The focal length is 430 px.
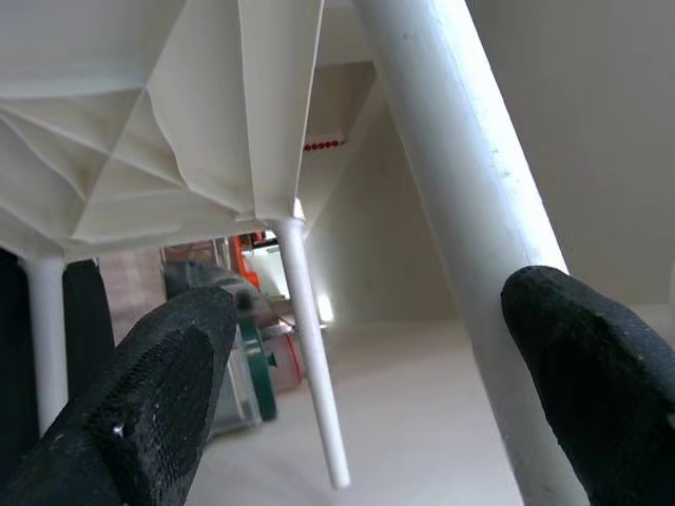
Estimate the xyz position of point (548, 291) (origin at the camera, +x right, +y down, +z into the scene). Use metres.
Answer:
(0.040, 0.008, 0.082)

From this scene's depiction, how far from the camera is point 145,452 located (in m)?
0.060

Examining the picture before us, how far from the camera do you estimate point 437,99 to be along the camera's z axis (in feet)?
0.369

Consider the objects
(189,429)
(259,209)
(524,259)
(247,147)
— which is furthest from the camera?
(259,209)

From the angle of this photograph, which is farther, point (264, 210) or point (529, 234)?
point (264, 210)

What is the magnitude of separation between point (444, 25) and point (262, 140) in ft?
0.882

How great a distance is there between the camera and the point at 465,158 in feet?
0.357

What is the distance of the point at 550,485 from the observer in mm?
92

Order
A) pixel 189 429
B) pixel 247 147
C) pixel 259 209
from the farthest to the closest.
pixel 259 209
pixel 247 147
pixel 189 429

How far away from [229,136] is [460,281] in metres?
0.280

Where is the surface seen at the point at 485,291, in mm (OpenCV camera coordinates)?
(36, 10, 105)

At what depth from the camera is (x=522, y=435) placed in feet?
0.309

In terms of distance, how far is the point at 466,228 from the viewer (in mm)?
108

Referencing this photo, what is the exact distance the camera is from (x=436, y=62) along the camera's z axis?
0.113m

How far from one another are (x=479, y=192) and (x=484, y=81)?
31 millimetres

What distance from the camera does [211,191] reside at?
17.20 inches

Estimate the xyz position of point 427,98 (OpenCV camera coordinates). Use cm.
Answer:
(2.4, -4.0, 11.4)

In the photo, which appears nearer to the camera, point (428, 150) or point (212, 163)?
point (428, 150)

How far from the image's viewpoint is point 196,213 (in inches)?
19.14

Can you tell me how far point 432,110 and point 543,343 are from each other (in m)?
0.065

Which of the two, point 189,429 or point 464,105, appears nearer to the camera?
point 189,429

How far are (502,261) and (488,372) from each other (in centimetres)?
2.7
